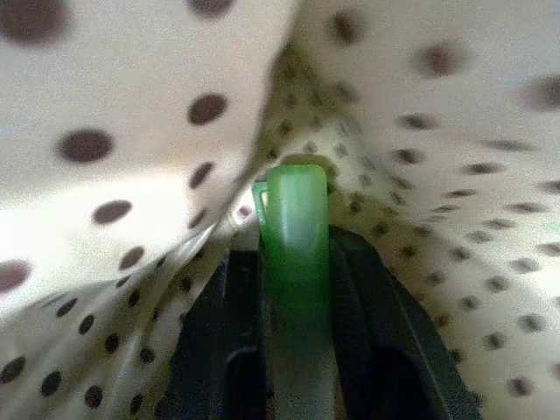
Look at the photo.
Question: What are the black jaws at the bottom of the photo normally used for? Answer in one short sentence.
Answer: They are used to grip and hold things.

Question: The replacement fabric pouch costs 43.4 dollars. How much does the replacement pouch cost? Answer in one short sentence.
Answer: The replacement pouch costs 43.4 dollars.

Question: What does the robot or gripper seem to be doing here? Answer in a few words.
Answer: Moving a green object into or out of fabric

Question: How far from the camera would you say the surface at (301, 152) is, in cm? Just the number.
Answer: 10.1

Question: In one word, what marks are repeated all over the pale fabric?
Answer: Dots

